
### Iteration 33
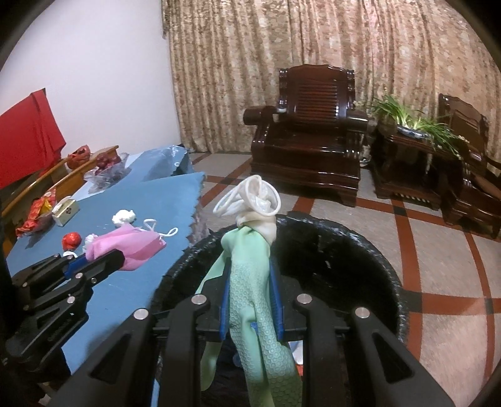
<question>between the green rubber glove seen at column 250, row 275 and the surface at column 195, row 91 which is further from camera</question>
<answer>the surface at column 195, row 91</answer>
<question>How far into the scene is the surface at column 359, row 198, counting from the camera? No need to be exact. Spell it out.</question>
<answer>one hundred twenty-six centimetres</answer>
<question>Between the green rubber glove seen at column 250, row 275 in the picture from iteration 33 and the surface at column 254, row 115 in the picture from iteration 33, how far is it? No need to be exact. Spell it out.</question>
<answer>one hundred thirty centimetres</answer>
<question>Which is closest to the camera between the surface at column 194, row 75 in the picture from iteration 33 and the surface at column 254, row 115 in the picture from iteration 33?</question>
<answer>the surface at column 254, row 115 in the picture from iteration 33</answer>

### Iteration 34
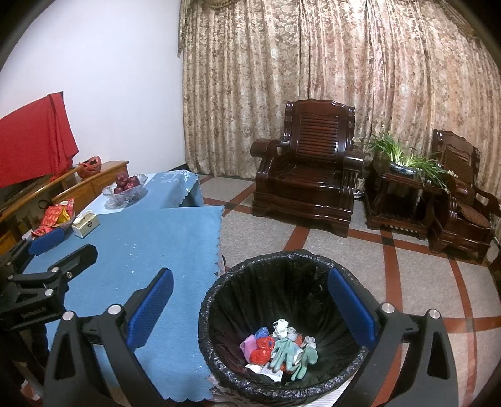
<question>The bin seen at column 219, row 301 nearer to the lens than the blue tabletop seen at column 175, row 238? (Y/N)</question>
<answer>Y</answer>
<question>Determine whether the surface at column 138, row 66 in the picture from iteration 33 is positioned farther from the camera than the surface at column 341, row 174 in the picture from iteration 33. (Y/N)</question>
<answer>Y</answer>
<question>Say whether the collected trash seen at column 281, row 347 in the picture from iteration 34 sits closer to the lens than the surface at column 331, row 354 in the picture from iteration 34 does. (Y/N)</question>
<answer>N</answer>
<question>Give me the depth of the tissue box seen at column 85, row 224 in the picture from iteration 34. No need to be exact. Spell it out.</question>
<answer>fifty-eight centimetres</answer>
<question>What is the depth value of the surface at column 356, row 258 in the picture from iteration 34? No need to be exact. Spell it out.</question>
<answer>one hundred thirteen centimetres</answer>
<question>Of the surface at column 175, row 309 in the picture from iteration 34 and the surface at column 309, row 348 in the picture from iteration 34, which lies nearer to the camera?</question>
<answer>the surface at column 175, row 309 in the picture from iteration 34</answer>
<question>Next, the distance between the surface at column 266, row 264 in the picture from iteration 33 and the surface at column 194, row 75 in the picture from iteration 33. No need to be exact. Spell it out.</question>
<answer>two hundred sixty-six centimetres</answer>
